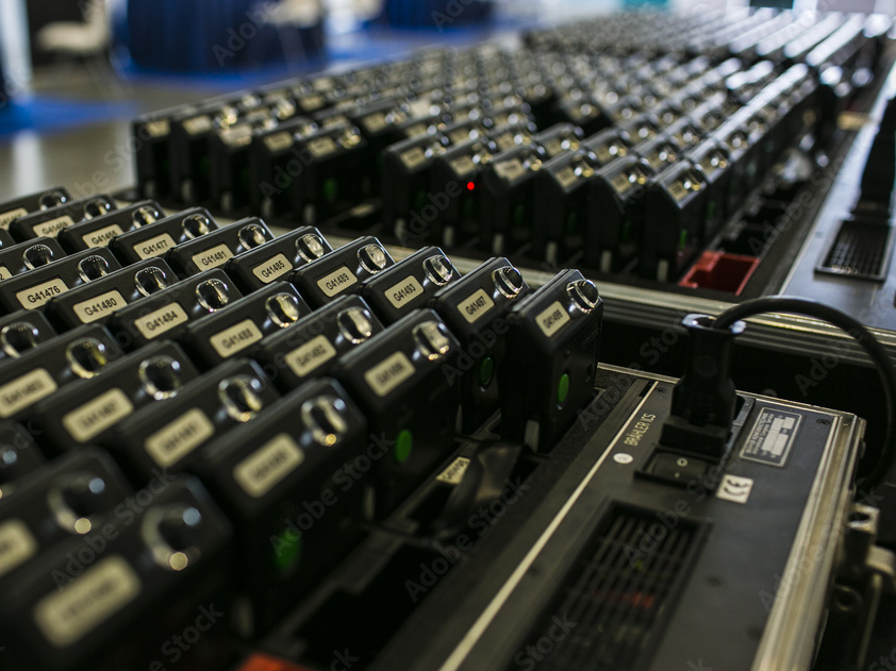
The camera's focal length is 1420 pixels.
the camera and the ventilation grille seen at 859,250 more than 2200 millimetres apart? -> no
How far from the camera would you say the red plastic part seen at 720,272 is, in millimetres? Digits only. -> 915
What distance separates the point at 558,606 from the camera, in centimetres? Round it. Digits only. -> 51
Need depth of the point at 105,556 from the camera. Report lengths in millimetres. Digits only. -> 434
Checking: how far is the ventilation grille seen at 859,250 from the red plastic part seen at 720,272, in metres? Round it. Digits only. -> 0.10
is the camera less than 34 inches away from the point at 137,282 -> yes
